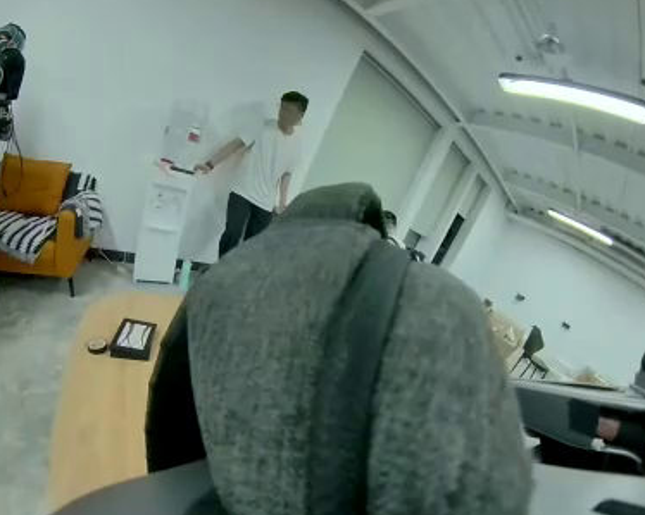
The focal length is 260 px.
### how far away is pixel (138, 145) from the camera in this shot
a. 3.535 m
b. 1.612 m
b

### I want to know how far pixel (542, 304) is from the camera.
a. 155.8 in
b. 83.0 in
a

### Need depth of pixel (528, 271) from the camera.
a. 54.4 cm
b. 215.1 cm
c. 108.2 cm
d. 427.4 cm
d

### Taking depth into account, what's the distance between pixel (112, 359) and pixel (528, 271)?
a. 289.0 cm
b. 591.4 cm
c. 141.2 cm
b

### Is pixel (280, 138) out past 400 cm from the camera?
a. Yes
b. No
b

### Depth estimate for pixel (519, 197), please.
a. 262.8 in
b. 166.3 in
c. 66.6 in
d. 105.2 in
b

